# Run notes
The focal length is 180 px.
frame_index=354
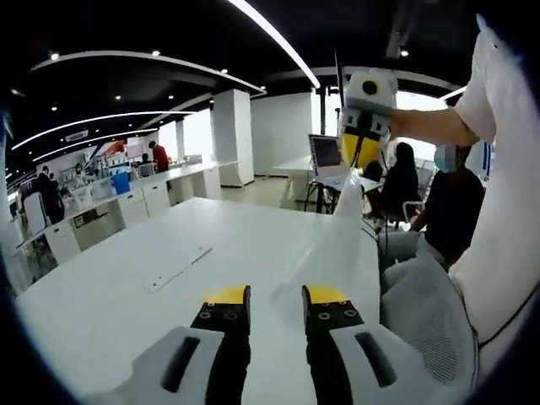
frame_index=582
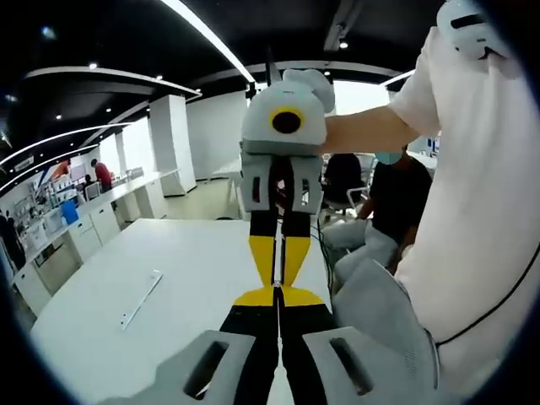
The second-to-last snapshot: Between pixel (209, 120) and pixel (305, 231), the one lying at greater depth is pixel (209, 120).
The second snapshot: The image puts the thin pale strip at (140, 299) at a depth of forty centimetres.
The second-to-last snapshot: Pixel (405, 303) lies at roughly twenty-six centimetres from the camera.
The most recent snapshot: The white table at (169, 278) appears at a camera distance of fifty-one centimetres.
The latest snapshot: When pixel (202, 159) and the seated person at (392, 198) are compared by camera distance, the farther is pixel (202, 159).
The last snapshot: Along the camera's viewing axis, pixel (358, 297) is thirty-four centimetres out.
